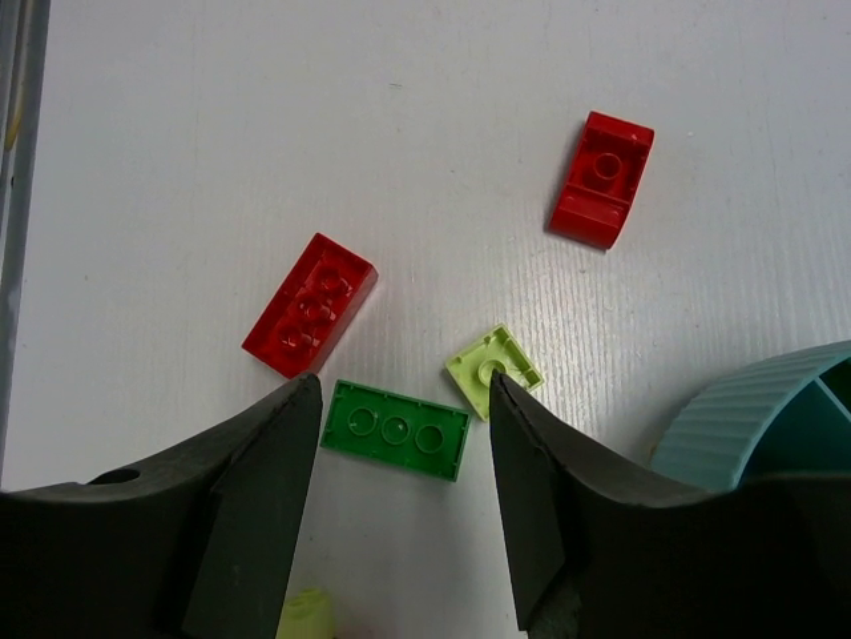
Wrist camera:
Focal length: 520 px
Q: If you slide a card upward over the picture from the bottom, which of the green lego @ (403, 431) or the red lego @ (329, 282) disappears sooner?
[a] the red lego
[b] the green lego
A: b
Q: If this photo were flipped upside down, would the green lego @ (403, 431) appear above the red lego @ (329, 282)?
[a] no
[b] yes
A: b
